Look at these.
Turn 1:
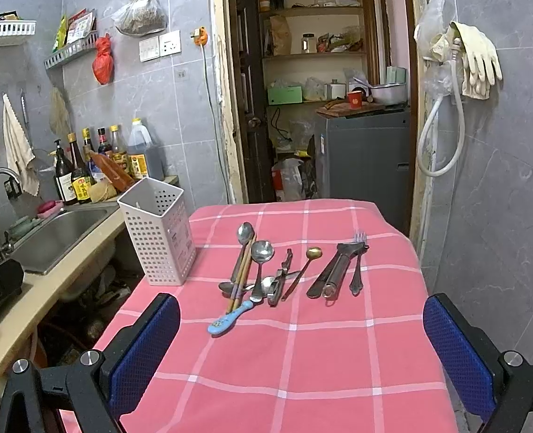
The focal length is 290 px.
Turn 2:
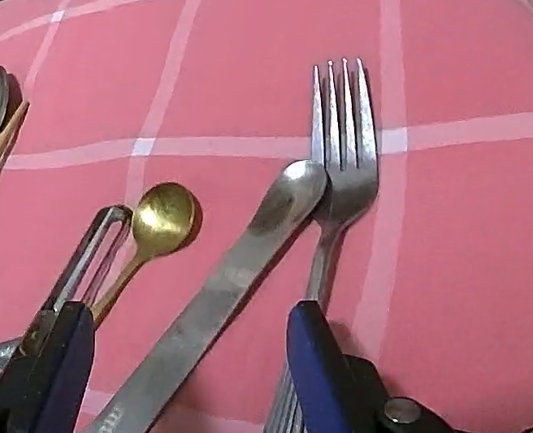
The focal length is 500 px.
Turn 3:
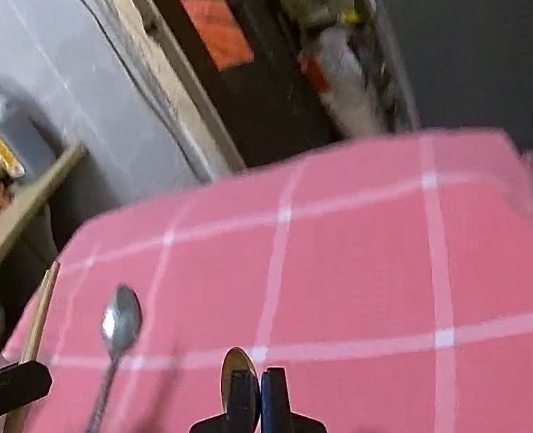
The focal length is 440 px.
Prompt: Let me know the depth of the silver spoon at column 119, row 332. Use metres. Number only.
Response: 0.296

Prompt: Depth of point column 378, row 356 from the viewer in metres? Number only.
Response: 0.201

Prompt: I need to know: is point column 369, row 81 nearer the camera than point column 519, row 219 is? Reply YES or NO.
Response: NO

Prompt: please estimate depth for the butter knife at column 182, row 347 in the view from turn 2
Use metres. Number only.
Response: 0.145

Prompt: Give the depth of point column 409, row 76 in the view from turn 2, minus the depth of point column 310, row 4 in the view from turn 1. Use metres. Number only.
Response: -1.594

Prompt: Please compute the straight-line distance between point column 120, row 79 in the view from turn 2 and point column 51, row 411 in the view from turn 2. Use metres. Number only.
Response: 0.186

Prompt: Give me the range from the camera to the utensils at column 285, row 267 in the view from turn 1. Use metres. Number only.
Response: 0.486

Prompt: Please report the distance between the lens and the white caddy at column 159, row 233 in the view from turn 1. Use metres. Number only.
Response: 0.433

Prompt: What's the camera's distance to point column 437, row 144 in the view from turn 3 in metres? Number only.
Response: 0.294

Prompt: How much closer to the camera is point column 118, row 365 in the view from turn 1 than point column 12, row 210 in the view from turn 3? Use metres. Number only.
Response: 0.625

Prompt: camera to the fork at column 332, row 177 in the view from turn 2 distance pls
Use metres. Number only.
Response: 0.164

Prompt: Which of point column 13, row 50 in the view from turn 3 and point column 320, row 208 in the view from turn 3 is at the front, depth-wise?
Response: point column 320, row 208 in the view from turn 3

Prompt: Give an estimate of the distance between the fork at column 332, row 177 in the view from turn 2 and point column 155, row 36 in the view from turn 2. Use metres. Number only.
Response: 0.129

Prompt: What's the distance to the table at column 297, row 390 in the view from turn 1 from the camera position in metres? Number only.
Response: 0.269

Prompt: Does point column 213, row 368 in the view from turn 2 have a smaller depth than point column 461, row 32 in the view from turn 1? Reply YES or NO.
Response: YES

